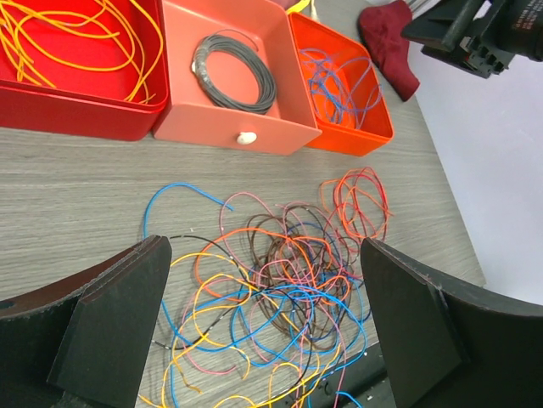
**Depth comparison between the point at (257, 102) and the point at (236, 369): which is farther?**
The point at (257, 102).

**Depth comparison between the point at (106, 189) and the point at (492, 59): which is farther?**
The point at (492, 59).

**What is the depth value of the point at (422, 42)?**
364 millimeters from the camera.

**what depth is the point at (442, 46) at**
The point at (442, 46) sits about 337 millimeters away.

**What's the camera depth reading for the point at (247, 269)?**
Somewhere near 348 millimeters.

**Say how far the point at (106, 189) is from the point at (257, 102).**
I'd say 229 millimeters.

